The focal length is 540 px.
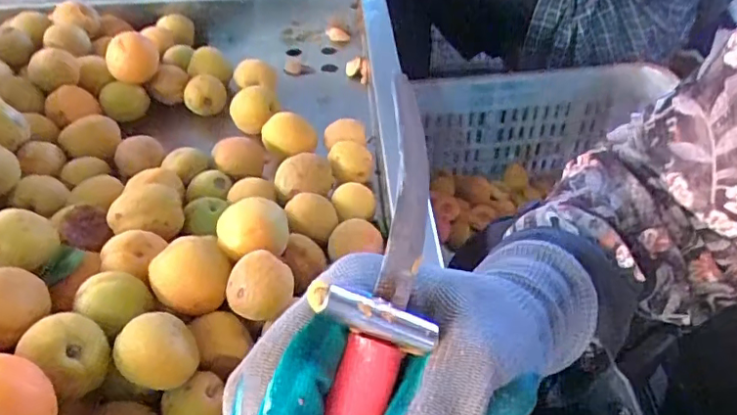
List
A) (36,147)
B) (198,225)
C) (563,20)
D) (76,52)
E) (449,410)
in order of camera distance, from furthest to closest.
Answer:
(563,20) → (76,52) → (36,147) → (198,225) → (449,410)

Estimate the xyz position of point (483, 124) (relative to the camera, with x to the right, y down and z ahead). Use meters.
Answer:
(0.174, -0.125, 0.823)

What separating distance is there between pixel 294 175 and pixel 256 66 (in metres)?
0.15

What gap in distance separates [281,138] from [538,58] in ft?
2.22

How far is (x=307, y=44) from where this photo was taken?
600mm

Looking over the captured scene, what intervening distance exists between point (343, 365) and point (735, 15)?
3.359 ft

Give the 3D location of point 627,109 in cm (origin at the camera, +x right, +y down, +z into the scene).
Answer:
(42.5, -16.2, 89.3)

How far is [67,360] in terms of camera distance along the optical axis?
10.48 inches

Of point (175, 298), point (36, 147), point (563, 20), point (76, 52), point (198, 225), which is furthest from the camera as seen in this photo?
point (563, 20)

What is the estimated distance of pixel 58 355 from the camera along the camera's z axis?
26.4cm

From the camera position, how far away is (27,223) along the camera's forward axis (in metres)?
0.32

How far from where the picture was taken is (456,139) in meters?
0.82

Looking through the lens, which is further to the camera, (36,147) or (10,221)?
(36,147)

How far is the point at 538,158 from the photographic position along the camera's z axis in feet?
2.96

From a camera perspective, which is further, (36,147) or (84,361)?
(36,147)

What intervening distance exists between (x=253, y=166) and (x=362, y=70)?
18.4cm

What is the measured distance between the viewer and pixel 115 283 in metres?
0.31

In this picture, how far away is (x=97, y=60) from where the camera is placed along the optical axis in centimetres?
52.8

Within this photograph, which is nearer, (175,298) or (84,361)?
(84,361)

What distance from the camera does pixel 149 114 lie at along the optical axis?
523 millimetres

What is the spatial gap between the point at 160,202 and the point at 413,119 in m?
0.45

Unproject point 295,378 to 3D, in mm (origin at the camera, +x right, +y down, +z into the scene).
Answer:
(-19, 44, 140)

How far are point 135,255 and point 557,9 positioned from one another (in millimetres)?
707
